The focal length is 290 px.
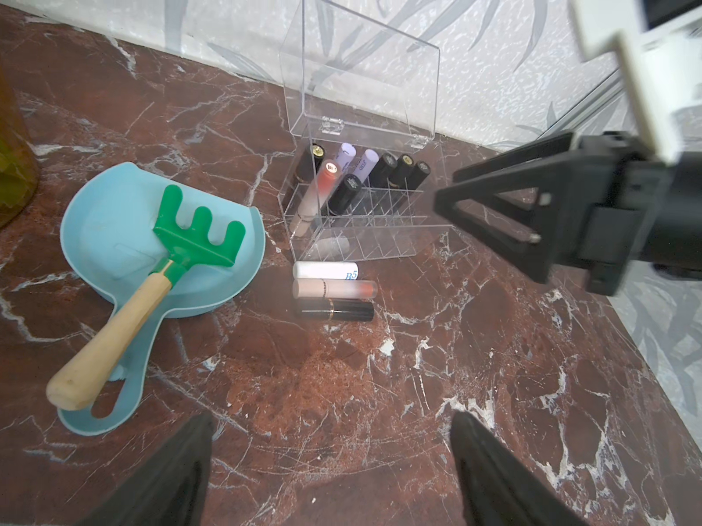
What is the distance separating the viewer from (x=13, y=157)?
0.640 feet

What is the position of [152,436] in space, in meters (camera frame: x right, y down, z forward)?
(-0.134, 0.109, 0.189)

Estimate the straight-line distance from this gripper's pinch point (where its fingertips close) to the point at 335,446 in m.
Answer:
0.176

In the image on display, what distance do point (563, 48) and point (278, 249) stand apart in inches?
25.57

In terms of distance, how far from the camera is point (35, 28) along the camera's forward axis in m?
0.277

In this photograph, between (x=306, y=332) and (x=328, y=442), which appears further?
(x=306, y=332)

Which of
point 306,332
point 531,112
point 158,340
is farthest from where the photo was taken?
point 531,112

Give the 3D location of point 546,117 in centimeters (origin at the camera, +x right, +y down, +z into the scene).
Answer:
(45.3, -32.0, 72.6)

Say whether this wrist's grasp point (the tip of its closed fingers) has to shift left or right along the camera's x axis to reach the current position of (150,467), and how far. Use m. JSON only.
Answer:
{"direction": "left", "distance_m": 0.041}

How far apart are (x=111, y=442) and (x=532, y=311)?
1.727 ft

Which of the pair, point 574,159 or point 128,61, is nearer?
point 574,159

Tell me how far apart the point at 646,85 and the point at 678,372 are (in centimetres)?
71.6

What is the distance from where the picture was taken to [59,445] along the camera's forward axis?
0.166 m

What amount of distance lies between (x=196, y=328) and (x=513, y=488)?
9.06 inches

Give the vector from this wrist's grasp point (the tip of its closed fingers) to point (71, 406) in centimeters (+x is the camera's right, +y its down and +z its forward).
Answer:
(-13.3, 1.8, 4.2)

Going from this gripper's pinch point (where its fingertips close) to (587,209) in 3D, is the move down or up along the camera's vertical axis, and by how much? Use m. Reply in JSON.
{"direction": "up", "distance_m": 0.075}

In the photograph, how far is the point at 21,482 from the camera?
0.153m

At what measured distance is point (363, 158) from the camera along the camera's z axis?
31.0 cm

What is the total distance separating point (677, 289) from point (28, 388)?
0.924 m

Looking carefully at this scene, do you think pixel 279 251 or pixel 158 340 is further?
pixel 279 251

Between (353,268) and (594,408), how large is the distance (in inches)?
15.95

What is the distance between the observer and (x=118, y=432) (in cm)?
18.1

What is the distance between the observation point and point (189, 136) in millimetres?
310

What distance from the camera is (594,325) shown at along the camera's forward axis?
549 millimetres

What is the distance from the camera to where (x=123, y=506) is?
58mm

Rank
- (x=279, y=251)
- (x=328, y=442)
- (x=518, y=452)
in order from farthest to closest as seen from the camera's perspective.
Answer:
(x=518, y=452), (x=279, y=251), (x=328, y=442)

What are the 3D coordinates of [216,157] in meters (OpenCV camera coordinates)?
(-0.150, -0.110, 0.316)
